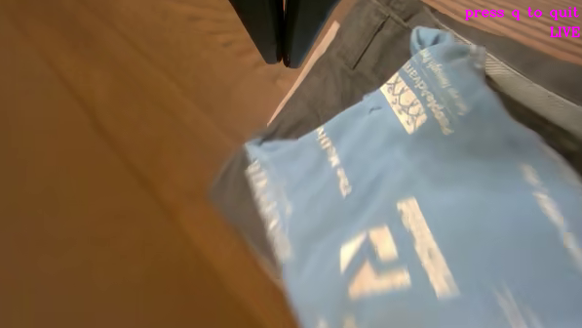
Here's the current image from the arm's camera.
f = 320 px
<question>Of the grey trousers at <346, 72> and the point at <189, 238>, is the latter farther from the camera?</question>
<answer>yes</answer>
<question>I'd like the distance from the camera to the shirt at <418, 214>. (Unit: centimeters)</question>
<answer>I'd say 18.7cm.</answer>
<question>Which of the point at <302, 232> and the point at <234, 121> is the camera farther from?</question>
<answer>The point at <234, 121> lies farther out.</answer>
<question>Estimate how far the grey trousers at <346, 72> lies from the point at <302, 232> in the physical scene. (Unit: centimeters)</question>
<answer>About 12.7cm, straight-line.</answer>
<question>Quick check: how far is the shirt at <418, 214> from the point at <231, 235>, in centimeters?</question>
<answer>approx 26.9cm</answer>
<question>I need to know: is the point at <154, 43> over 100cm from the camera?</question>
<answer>no</answer>
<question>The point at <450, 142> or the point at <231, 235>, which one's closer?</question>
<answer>Going with the point at <450, 142>.</answer>
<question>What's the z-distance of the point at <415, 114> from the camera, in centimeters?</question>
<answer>About 19.7cm from the camera.</answer>
